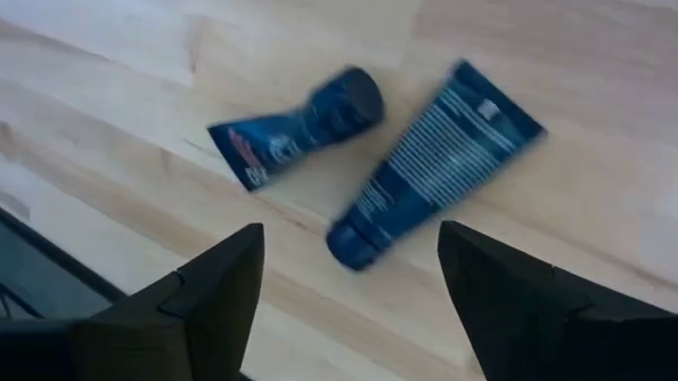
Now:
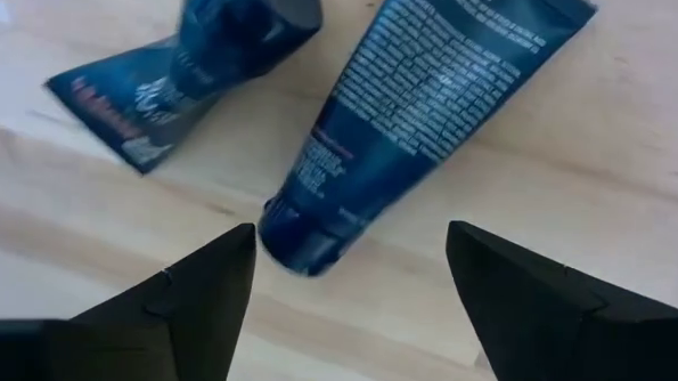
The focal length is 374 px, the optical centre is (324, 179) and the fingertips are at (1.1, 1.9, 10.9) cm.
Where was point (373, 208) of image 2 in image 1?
[400, 231]
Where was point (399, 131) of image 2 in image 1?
[422, 187]
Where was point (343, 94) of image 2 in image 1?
[392, 160]
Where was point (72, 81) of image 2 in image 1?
[228, 129]
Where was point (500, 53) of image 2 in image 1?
[488, 149]
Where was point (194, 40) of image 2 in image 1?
[311, 121]
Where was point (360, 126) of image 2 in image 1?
[400, 181]
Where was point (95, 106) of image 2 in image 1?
[239, 146]
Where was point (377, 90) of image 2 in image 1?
[413, 161]
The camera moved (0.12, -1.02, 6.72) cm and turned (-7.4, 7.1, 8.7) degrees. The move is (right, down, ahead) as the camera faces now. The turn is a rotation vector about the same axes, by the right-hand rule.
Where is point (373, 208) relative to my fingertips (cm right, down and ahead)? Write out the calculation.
Same point in image 1: (400, 231)
Lens distortion: small
Corrected for the turn = (400, 231) rotated by (7.4, -7.1, -8.7) degrees = (356, 174)
Shift in y = 174 - 208 = -34 px
Pixels from centre = 174 - 179 = -5 px
Depth = (focal length × move down - pixels from centre × move ahead) / shift = (374 × (-1.02) - (-5) × 6.72) / (-34) = (-381.48 - (-33.6)) / (-34) = -347.88 / (-34) = 10.2 cm
Right of the camera = (x - centre x) × depth / focal length = (373 - 324) × 10.2 / 374 = 1.3 cm
Down from the camera = (y - centre y) × depth / focal length = (208 - 179) × 10.2 / 374 = 0.8 cm
Offset = (right, down, depth) - fingertips = (1.3, 0.8, 10.2) - (1.1, 1.9, 10.9) = (0.2, -1.1, -0.7) cm
Would closing now pinch that exact spot? maybe
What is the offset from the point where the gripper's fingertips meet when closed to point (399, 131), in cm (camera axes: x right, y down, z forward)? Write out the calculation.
Same point in image 1: (422, 187)
Lens distortion: small
Corrected for the turn = (422, 187) rotated by (7.4, -7.1, -8.7) degrees = (371, 128)
Shift in x = 371 - 399 = -28 px
Pixels from centre = 371 - 324 = 47 px
Depth = (focal length × move right - pixels from centre × move ahead) / shift = (374 × 0.12 - 47 × 6.72) / (-28) = (44.88 - 315.84) / (-28) = -270.96 / (-28) = 9.7 cm
Right of the camera = (x - centre x) × depth / focal length = (399 - 324) × 9.7 / 374 = 1.9 cm
Down from the camera = (y - centre y) × depth / focal length = (131 - 179) × 9.7 / 374 = -1.2 cm
Offset = (right, down, depth) - fingertips = (1.9, -1.2, 9.7) - (1.1, 1.9, 10.9) = (0.8, -3.1, -1.2) cm
Would closing now pinch that exact spot? no
